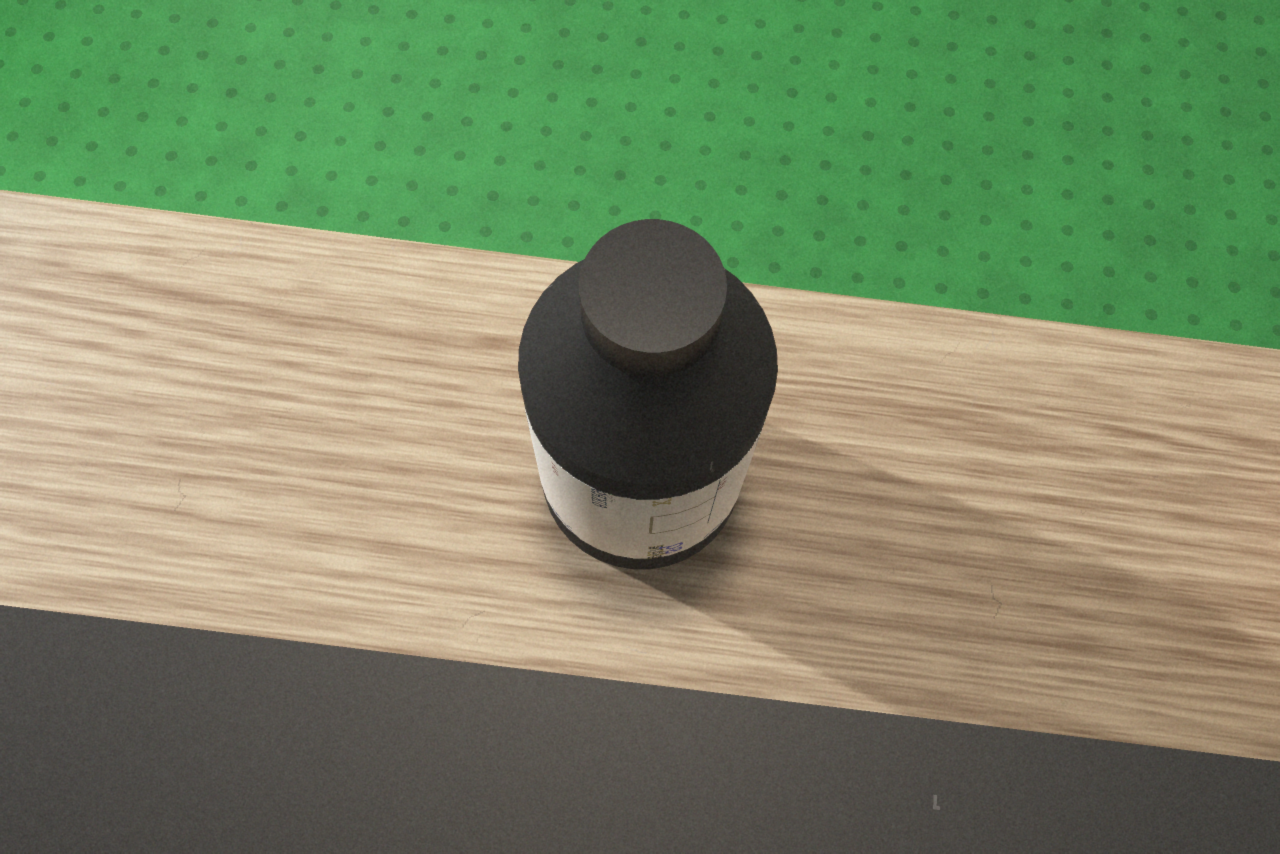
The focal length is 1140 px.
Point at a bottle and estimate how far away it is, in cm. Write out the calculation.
Position in the image: (646, 393)
Opposite edges: (519, 349), (759, 435)
Size in pixels = √((759 - 519)² + (435 - 349)²) = 255 px
True size ≈ 5.9 cm
Depth = focal length · true size / size in pixels = 1140 · 5.9 / 255 = 26.4 cm
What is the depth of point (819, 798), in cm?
12.2
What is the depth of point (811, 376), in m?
0.364
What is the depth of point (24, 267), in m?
0.372
